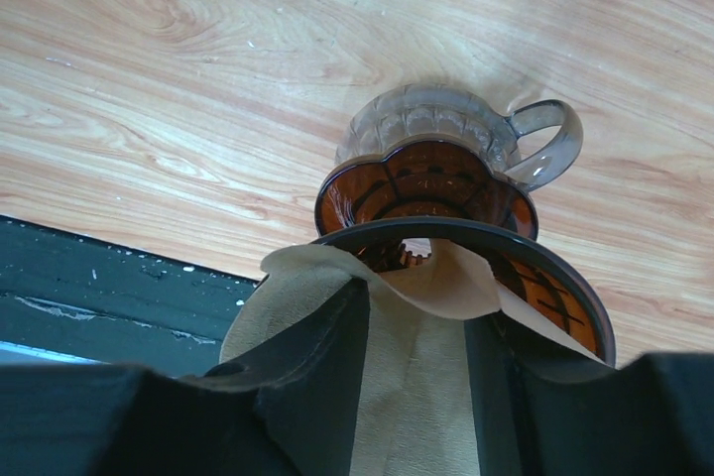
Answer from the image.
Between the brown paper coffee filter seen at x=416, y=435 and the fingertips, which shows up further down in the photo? the brown paper coffee filter seen at x=416, y=435
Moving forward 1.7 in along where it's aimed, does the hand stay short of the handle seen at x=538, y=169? yes
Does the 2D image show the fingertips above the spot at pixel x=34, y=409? yes
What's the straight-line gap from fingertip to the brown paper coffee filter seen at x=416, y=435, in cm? 4.8
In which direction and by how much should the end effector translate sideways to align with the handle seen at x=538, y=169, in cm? right by 5.7
